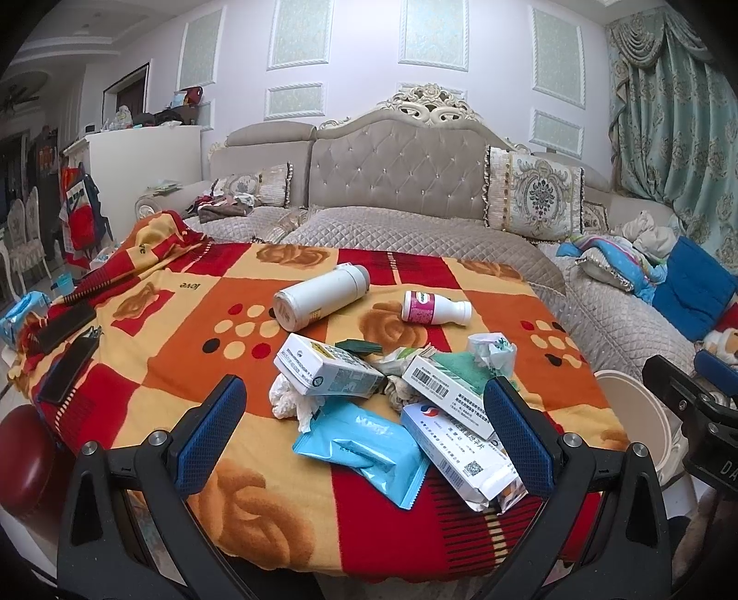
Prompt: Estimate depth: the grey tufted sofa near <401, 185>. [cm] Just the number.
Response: 161.0

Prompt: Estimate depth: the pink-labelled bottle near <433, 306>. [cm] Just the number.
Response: 42.9

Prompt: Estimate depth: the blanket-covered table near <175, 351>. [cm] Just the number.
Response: 35.3

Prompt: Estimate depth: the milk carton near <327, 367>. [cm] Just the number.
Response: 22.7

